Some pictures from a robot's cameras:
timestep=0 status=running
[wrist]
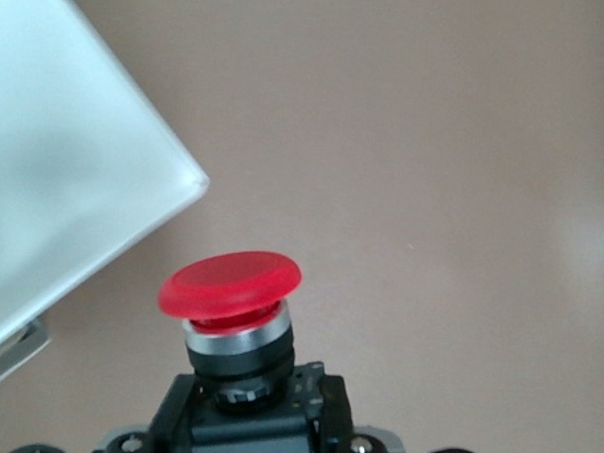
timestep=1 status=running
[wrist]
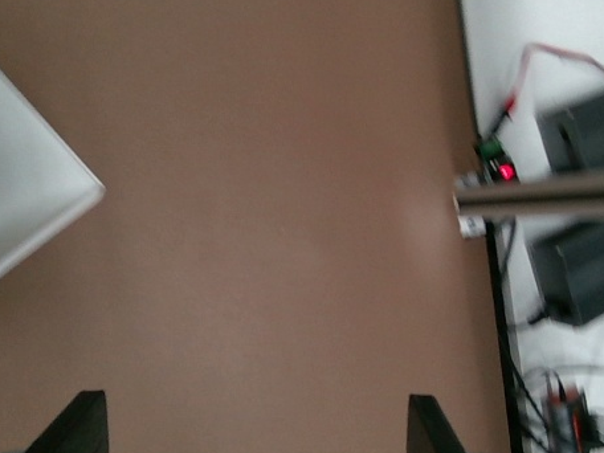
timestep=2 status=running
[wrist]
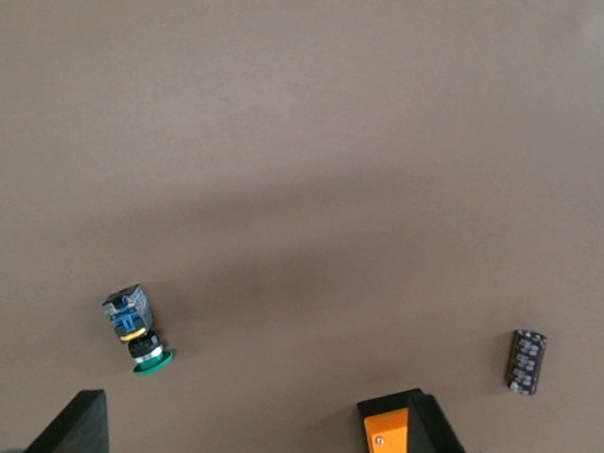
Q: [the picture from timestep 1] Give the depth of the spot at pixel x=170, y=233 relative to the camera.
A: 540 millimetres
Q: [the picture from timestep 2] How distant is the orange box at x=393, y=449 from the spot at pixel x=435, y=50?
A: 383 millimetres
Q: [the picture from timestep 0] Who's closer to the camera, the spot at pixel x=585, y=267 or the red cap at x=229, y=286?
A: the red cap at x=229, y=286
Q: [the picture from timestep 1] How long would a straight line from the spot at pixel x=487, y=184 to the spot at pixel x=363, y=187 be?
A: 165 millimetres
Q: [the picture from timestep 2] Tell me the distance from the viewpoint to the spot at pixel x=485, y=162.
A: 514 millimetres
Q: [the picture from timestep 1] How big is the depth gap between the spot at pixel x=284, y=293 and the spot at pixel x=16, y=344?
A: 89 millimetres
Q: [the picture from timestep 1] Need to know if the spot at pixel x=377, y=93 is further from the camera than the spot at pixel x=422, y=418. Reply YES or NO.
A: YES
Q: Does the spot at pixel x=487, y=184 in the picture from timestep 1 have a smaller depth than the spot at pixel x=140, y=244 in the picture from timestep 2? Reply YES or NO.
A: NO
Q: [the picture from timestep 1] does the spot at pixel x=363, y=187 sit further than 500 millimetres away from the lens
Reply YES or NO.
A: YES
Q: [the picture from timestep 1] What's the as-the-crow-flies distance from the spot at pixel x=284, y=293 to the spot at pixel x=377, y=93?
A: 264 millimetres
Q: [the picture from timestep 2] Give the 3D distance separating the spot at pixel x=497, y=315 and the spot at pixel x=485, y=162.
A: 164 millimetres
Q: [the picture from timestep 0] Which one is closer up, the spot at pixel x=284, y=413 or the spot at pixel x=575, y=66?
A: the spot at pixel x=284, y=413
